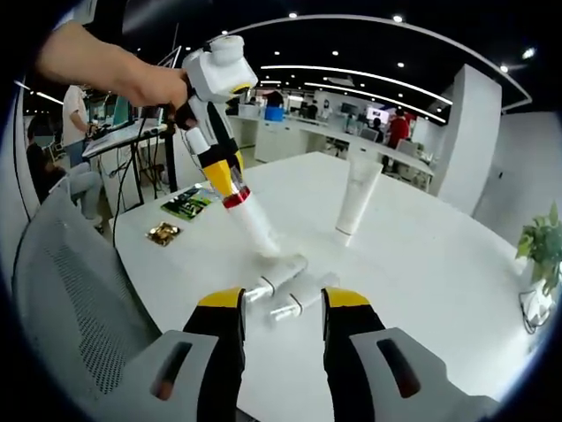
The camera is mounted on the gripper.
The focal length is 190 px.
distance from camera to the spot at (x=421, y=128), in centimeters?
404.7 cm.
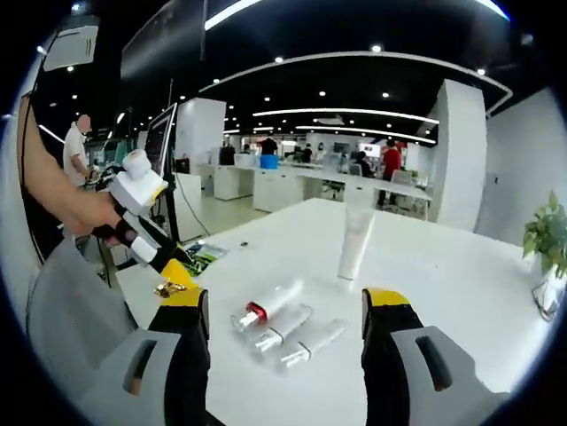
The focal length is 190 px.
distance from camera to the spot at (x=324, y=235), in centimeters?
65.2 cm.
